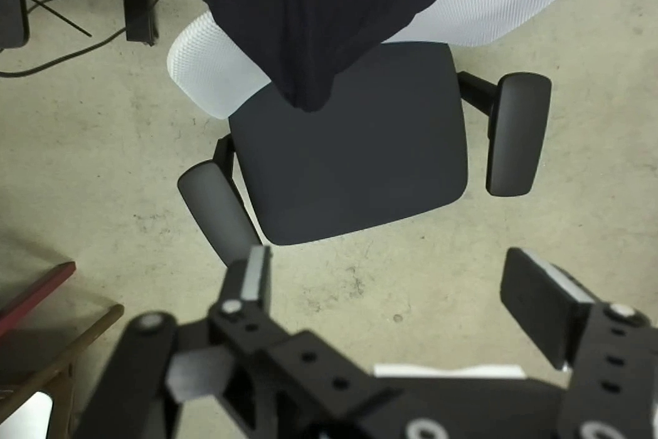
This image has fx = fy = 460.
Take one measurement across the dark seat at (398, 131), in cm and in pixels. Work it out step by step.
True span ≈ 70.2 cm
Endpoints: (178, 183), (548, 96)
Span in the image = sqrt((548 - 178)^2 + (183 - 96)^2) = 380 px
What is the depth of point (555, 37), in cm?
137.5
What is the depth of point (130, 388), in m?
0.089
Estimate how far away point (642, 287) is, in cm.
168.5
